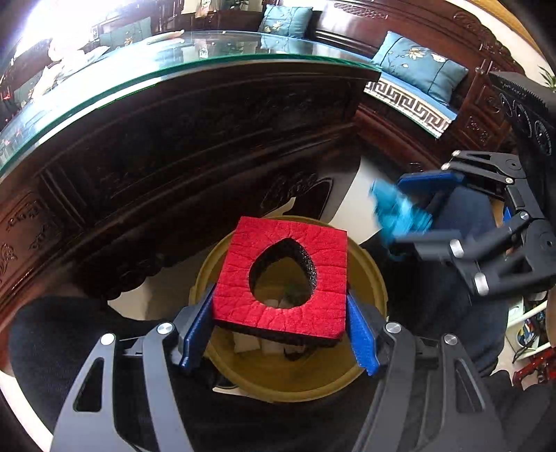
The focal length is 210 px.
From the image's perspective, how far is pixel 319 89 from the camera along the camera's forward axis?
25.3 centimetres

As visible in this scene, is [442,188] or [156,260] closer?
[442,188]

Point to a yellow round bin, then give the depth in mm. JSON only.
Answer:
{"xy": [368, 272], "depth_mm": 324}

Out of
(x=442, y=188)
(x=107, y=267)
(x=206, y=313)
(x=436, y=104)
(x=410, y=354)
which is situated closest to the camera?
(x=410, y=354)

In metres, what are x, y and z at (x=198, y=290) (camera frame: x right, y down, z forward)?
(-0.110, 0.079, 0.269)

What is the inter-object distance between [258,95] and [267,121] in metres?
0.05

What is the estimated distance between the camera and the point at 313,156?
0.35 meters

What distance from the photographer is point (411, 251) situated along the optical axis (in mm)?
120

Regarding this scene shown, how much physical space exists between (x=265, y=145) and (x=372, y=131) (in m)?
0.63

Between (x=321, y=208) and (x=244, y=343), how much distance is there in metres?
0.37

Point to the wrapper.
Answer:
(396,211)

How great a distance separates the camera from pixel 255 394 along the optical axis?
0.21m

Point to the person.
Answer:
(52, 333)

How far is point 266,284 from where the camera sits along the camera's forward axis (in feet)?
1.72

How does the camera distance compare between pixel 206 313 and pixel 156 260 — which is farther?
pixel 156 260

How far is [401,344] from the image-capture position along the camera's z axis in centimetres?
6.1

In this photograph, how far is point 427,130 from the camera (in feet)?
1.69

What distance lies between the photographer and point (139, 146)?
6.33 inches

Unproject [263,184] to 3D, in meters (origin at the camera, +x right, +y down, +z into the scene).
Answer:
(-0.023, -0.073, 0.319)

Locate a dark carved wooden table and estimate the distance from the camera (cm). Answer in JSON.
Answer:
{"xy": [173, 146], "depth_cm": 18.9}

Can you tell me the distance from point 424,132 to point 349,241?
0.54m
